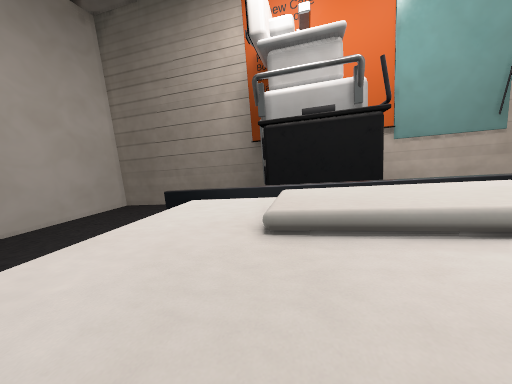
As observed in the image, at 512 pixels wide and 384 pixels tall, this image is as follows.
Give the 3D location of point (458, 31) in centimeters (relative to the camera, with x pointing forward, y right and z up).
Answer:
(211.0, 208.5, 165.3)

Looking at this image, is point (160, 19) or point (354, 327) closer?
point (354, 327)

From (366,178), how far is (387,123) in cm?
151.7

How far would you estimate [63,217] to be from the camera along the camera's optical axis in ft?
8.660

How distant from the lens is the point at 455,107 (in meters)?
2.217

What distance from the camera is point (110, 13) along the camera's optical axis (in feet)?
9.992

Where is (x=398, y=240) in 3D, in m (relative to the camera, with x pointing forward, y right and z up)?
(0.208, 0.145, -0.049)

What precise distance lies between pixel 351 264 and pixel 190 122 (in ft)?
10.562

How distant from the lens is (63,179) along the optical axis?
2.657 metres

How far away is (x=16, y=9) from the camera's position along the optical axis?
7.504ft

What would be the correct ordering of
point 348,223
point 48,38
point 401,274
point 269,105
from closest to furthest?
point 401,274, point 348,223, point 269,105, point 48,38

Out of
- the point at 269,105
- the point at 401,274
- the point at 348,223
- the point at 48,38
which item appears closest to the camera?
the point at 401,274

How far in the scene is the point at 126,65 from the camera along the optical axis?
3.121 meters

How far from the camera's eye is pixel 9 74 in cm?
221.2

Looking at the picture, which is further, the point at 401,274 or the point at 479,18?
the point at 479,18

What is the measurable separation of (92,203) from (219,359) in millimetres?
3750

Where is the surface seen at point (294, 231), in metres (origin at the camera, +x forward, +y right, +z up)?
(0.258, 0.049, -0.050)

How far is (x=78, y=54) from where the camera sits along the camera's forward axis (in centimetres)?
289.6

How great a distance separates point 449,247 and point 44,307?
0.331 metres

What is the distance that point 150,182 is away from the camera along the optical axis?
11.030ft

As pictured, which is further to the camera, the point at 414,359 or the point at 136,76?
the point at 136,76

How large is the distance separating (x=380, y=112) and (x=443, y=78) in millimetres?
1749

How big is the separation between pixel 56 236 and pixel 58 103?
1783 mm
